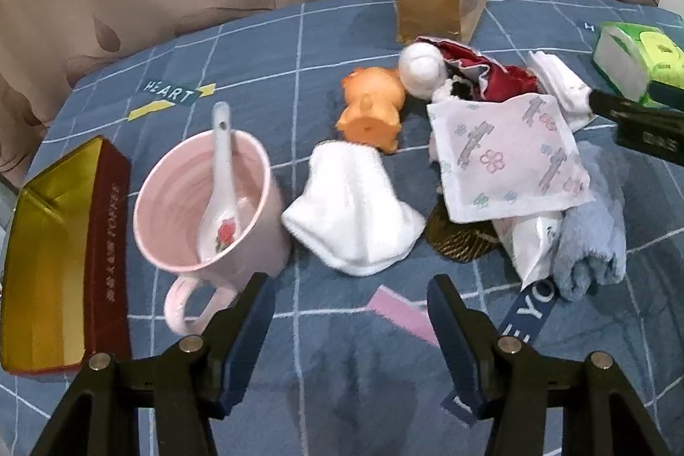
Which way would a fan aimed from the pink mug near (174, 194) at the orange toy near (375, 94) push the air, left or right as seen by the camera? Right
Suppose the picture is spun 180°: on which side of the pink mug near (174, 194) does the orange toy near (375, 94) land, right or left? Left
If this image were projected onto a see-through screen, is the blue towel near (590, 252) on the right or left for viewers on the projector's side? Right
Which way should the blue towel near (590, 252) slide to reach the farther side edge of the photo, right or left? Left
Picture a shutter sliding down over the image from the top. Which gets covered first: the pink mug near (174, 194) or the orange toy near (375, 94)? The orange toy
